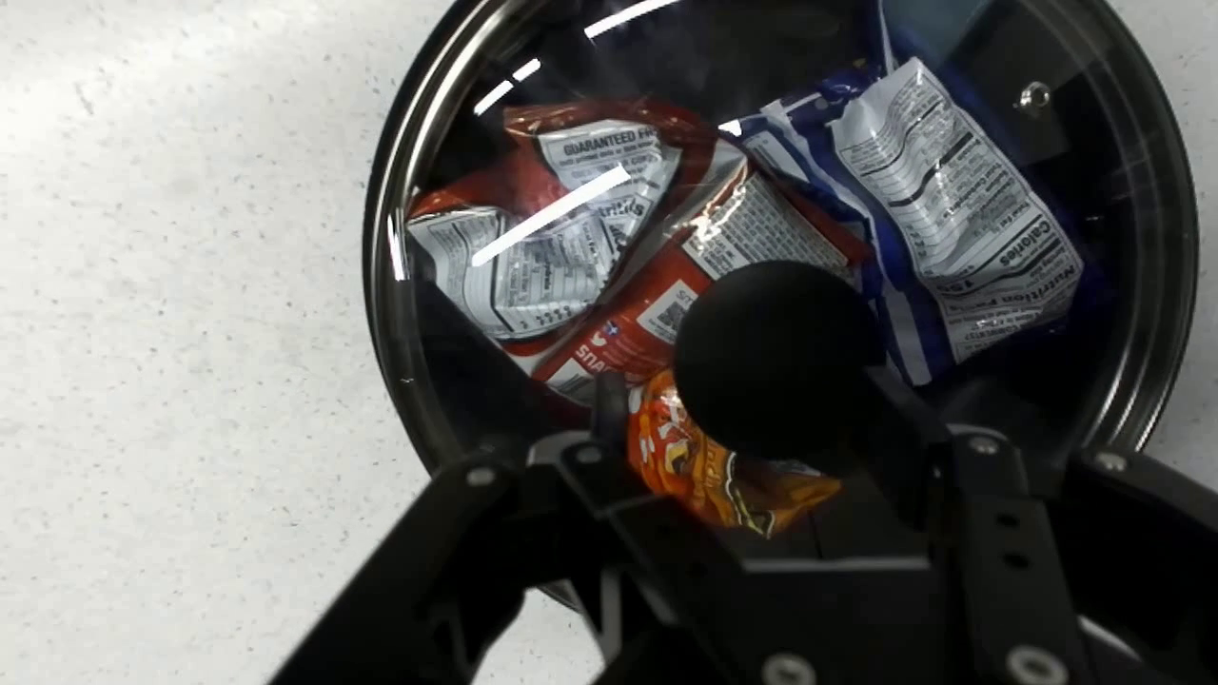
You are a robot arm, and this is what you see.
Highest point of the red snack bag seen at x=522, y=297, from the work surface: 8.0 cm
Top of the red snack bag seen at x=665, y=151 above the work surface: 8.0 cm
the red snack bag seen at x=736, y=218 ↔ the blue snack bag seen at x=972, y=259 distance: 8.9 cm
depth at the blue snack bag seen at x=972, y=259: 24.6 cm
